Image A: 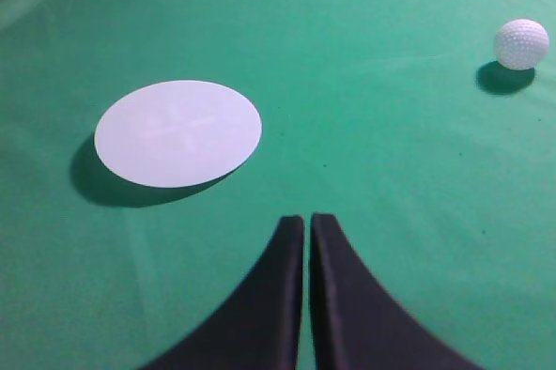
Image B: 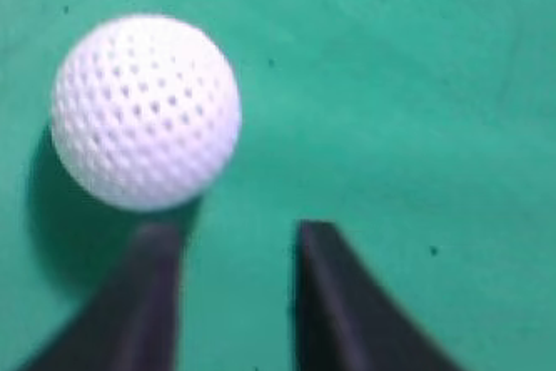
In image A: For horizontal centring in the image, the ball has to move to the left.
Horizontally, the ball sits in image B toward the left.
